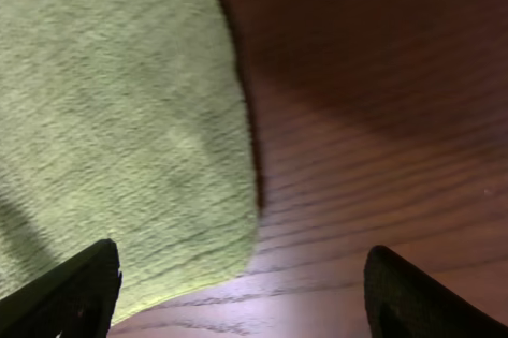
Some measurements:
### What planar nudge makes the fingers point straight at the green cloth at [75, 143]? Report lengths in millimeters. Roughly is fine.
left 72 mm / up 8 mm

### How far from the camera would you say the green cloth is? Report lengths in millimeters. Roughly is fine.
152 mm

